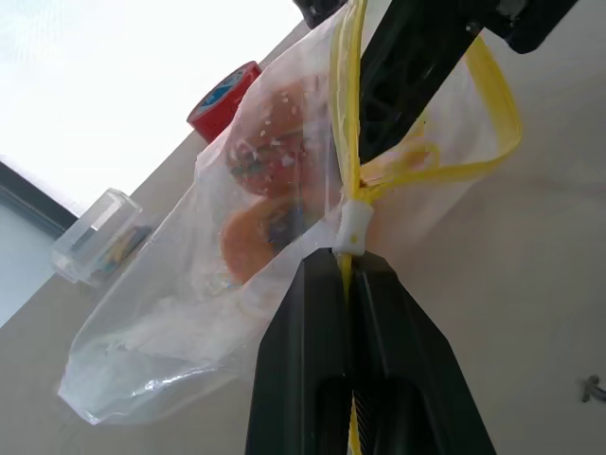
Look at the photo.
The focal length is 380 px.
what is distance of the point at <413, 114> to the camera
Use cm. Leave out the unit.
12.9
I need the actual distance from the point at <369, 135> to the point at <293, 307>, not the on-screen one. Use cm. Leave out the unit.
8.1
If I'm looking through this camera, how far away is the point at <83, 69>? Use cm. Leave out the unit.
73.0
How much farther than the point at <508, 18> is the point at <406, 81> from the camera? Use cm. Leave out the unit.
2.2
